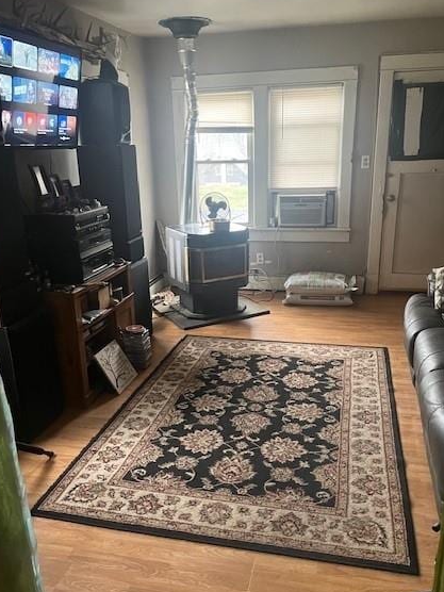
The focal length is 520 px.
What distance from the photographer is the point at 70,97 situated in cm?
312

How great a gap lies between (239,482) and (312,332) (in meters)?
1.90

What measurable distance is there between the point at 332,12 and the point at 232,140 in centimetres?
137

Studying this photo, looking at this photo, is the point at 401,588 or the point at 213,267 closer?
the point at 401,588

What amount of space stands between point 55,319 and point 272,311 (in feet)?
6.94

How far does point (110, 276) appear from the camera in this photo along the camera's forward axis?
3.18m

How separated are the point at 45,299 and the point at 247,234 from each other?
1.94 metres

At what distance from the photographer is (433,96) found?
14.1ft

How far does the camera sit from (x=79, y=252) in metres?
2.85

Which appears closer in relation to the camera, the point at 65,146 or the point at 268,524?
the point at 268,524

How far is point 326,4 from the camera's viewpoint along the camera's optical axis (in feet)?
11.9

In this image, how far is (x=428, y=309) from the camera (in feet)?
9.82

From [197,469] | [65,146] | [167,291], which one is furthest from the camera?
[167,291]

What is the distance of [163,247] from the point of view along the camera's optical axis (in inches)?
201

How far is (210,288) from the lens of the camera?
4234 millimetres

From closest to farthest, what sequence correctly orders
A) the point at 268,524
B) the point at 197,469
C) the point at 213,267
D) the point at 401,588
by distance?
the point at 401,588, the point at 268,524, the point at 197,469, the point at 213,267

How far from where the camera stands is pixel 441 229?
15.0 feet

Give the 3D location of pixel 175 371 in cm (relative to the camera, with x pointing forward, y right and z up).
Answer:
(334, -30, -49)

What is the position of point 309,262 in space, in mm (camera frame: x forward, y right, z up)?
(4931, 834, 319)

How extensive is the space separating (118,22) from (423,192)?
2856 millimetres

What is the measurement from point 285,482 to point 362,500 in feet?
1.07

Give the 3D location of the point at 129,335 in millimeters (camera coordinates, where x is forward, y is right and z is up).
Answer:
(3365, -605, -261)

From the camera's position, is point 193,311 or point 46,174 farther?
point 193,311
